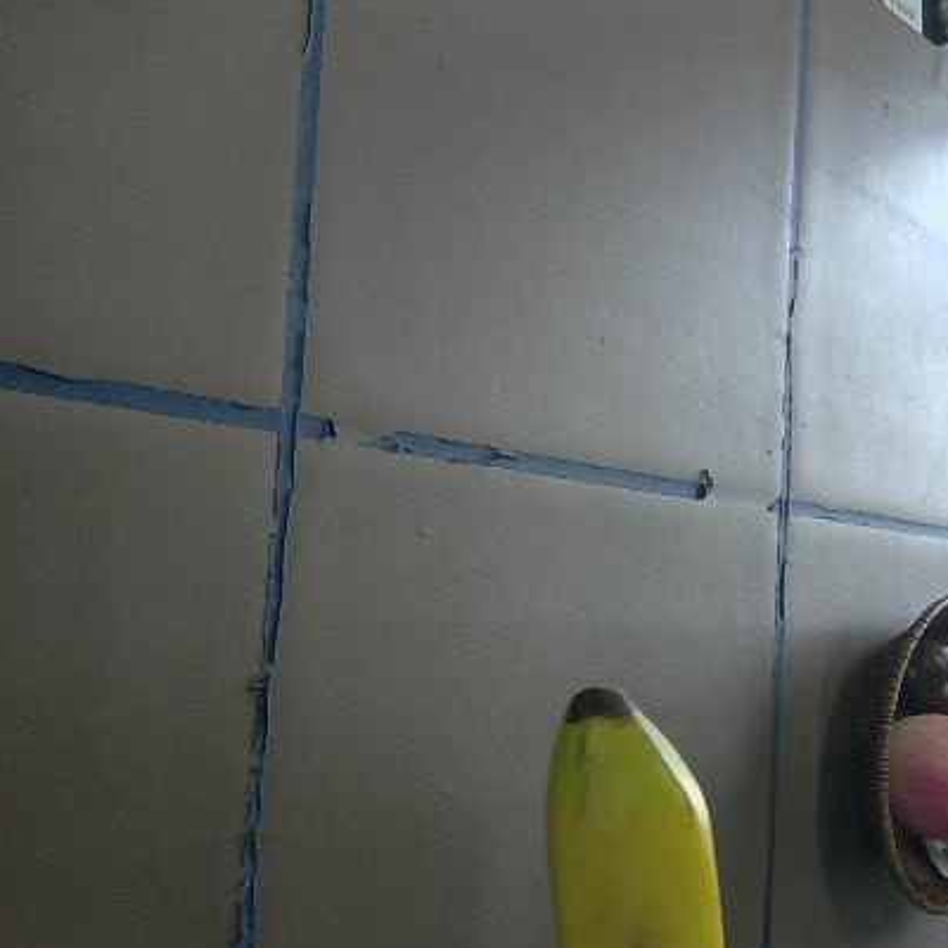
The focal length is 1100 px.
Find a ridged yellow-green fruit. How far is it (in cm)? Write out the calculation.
Position in the image: (626, 814)
Opposite edges: (552, 884), (714, 866)
Apparent size = sqrt((714 - 552)^2 + (884 - 866)^2) = 163 px
Real size: about 3.3 cm
Distance = focal length * real size / apparent size = 1100 * 3.3 / 163 = 22.3 cm
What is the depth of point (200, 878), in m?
0.435
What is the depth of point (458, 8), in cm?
54.1
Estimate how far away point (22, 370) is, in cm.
39.2
